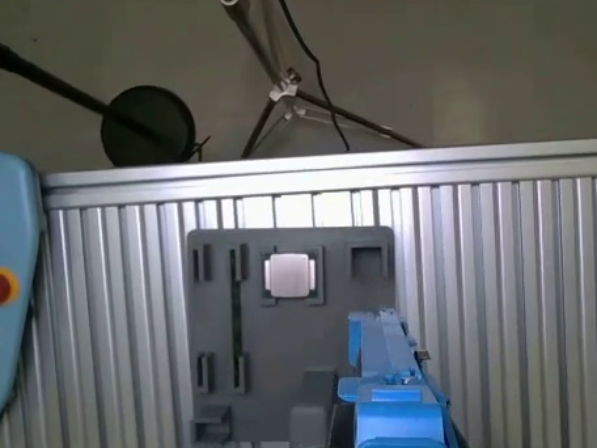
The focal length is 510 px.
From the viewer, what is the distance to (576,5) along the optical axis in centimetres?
127.8

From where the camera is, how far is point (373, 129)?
3.759 feet

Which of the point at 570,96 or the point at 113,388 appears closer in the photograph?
the point at 113,388

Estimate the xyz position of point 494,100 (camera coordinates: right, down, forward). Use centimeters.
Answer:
(50.2, -31.7, 129.3)

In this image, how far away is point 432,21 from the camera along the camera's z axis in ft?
4.31

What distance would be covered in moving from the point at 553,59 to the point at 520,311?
3.383ft

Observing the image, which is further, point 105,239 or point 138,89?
point 138,89

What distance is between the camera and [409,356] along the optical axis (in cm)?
15.2

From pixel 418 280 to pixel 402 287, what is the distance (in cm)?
1.7

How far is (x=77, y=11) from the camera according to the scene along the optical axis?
141.0 centimetres

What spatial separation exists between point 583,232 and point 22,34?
1.46 metres

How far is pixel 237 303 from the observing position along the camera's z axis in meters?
0.51

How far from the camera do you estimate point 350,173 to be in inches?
20.25

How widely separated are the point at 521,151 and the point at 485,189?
0.170 ft

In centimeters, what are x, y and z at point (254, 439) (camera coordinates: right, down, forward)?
(-4.5, 21.9, 51.4)

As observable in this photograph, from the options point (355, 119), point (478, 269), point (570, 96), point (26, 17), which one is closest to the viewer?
point (478, 269)

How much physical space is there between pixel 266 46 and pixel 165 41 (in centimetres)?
68.5

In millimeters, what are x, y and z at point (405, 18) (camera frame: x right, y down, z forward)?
(274, -522, 1321)

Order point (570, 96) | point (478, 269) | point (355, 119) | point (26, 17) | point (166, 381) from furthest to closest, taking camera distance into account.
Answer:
point (26, 17), point (570, 96), point (355, 119), point (166, 381), point (478, 269)

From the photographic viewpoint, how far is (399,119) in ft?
4.32

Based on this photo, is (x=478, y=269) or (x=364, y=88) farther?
(x=364, y=88)

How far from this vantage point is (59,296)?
1.789 ft

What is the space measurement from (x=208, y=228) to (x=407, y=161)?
0.691 ft
